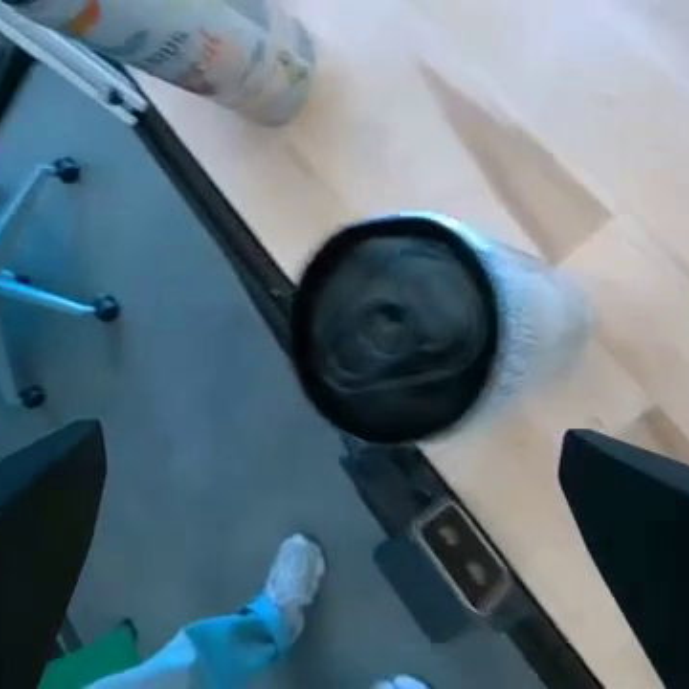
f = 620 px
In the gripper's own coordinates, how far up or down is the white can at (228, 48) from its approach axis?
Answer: 0.083 m up
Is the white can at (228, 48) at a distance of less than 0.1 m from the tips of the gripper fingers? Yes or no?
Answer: No
